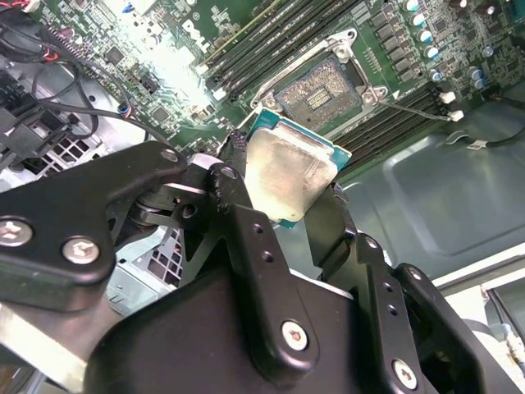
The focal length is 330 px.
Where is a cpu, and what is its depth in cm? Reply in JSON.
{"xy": [289, 168], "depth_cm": 14.6}
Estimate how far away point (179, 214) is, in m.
0.11
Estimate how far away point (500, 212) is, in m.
0.21
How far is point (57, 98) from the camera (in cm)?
27.4
